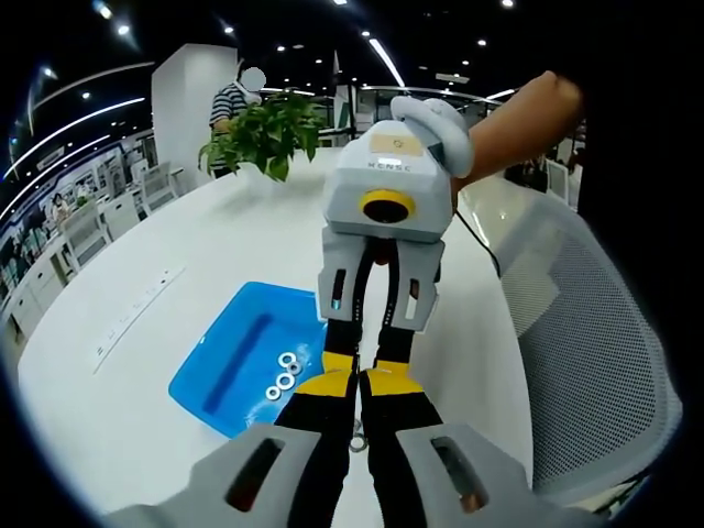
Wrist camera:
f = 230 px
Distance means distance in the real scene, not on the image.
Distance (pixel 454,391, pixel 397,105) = 24.9 centimetres
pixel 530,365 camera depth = 22.6 centimetres
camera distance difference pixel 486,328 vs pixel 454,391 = 6.3 centimetres
